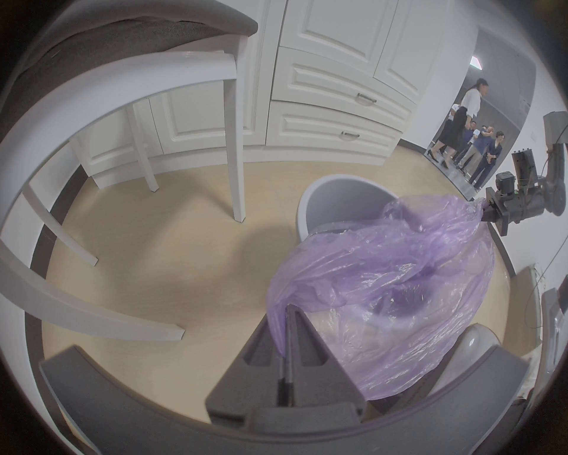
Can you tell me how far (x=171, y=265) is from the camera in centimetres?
33.0

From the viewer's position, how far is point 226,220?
0.44 m

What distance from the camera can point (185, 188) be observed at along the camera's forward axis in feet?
1.60

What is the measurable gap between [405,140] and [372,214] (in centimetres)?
202.0

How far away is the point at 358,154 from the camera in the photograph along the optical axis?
2.457 ft

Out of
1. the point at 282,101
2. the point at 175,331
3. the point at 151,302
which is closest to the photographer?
the point at 175,331

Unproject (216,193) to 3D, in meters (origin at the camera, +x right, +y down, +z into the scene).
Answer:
(-0.234, -0.120, 0.496)

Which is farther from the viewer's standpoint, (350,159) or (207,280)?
(350,159)

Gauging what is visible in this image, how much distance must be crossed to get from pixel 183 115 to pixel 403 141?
7.122 ft

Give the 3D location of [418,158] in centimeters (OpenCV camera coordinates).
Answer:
(165.7, -86.9, 140.3)

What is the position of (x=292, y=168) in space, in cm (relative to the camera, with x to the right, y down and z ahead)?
(3.8, -26.2, 64.8)

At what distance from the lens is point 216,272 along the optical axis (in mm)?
345

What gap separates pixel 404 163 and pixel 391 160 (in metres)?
0.23

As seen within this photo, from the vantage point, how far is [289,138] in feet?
1.90

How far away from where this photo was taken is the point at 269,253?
40.0 centimetres

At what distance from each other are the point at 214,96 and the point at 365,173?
0.79 m

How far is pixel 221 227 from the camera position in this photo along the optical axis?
1.383 feet

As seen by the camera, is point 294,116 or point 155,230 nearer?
point 155,230

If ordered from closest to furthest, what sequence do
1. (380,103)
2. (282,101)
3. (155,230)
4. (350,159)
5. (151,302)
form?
(151,302), (155,230), (282,101), (380,103), (350,159)

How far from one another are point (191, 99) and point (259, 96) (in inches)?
8.70

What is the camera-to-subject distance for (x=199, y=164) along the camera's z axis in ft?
1.83

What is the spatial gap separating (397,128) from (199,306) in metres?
1.14

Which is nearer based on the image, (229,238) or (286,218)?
(229,238)
